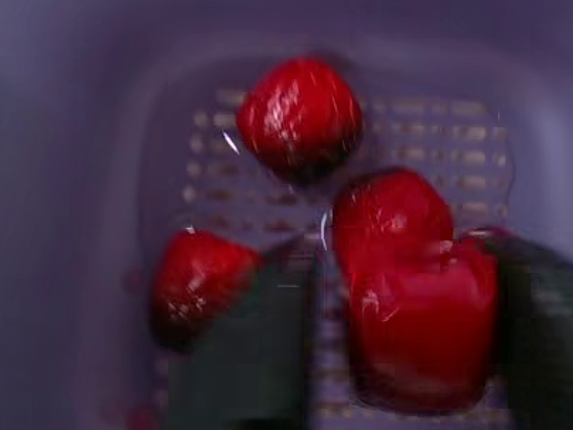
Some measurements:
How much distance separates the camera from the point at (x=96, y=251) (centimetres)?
14.6 centimetres
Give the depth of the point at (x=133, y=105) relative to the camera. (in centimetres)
16.0 centimetres
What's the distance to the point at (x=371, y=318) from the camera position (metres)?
0.074 metres
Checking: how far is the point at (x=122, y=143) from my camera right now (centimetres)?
15.7 centimetres
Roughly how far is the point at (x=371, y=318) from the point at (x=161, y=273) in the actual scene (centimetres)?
7.2 centimetres
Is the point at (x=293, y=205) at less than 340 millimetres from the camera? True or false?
true
